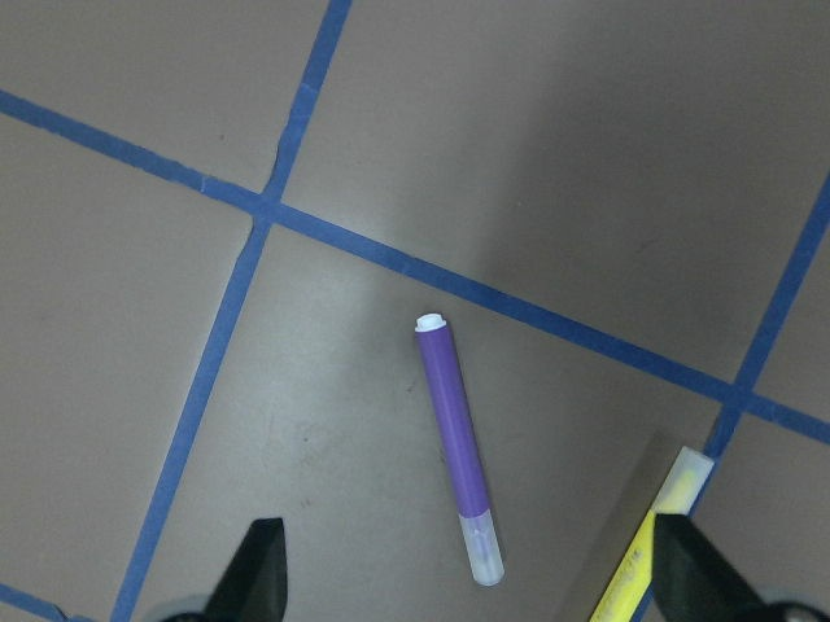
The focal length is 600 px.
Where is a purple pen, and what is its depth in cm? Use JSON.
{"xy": [457, 445], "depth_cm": 27.6}
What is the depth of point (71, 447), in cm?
29.1
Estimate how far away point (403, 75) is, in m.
0.265
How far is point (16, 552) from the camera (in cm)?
29.8
